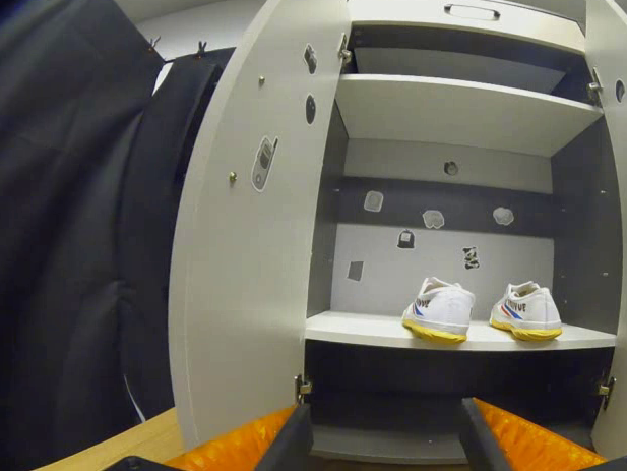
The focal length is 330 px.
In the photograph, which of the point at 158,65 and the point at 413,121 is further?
the point at 158,65

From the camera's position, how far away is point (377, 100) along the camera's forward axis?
556 mm

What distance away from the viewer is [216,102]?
0.661ft

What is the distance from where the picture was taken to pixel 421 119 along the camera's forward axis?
0.597 m

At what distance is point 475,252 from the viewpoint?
0.642m

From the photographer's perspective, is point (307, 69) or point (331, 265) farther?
point (331, 265)

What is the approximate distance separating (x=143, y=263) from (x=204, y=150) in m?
0.904

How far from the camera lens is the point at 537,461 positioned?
63mm

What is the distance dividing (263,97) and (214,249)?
150 millimetres

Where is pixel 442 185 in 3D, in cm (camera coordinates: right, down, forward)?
(28.1, -13.0, 67.4)

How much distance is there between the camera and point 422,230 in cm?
67.7

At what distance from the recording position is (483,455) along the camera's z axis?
0.080 meters

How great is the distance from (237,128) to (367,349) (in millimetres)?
603

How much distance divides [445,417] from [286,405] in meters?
0.361

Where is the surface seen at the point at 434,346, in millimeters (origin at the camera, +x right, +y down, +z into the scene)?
(151, 162, 373)

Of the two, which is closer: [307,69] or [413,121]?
[307,69]

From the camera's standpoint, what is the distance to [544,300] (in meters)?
0.322

